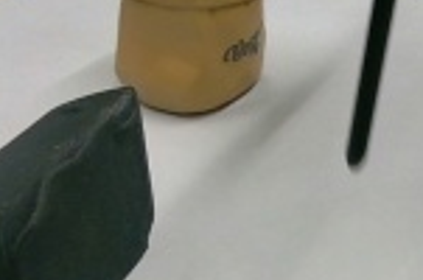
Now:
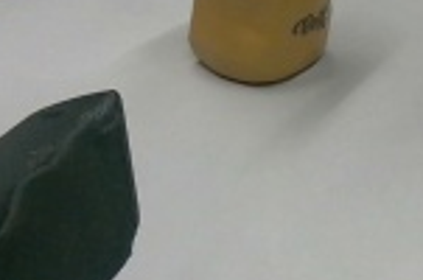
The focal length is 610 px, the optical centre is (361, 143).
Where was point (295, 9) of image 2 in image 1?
[224, 36]
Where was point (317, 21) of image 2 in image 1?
[250, 46]
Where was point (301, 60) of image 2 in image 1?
[234, 87]
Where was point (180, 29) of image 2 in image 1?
[106, 60]
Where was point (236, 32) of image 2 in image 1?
[164, 62]
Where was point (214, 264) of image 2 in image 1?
out of view
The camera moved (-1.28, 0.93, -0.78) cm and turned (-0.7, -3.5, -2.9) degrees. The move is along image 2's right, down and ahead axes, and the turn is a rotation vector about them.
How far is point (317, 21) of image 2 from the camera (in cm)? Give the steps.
Match in image 1: (250, 46)
Lens distortion: small
Corrected for the turn = (250, 46) rotated by (0.7, 3.5, 2.9) degrees = (293, 35)
Parallax in x = 293 - 317 = -24 px
Pixels from centre = 293 - 361 = -68 px
Depth = (focal length * move right - pixels from centre * move ahead) / parallax = (610 * (-1.28) - (-68) * (-0.78)) / (-24) = (-780.8 - 53.04) / (-24) = -833.84 / (-24) = 34.7 cm
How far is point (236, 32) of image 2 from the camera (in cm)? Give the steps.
Match in image 1: (164, 62)
Lens distortion: small
Corrected for the turn = (164, 62) rotated by (0.7, 3.5, 2.9) degrees = (209, 47)
Parallax in x = 209 - 236 = -27 px
Pixels from centre = 209 - 361 = -152 px
Depth = (focal length * move right - pixels from centre * move ahead) / parallax = (610 * (-1.28) - (-152) * (-0.78)) / (-27) = (-780.8 - 118.56) / (-27) = -899.36 / (-27) = 33.3 cm
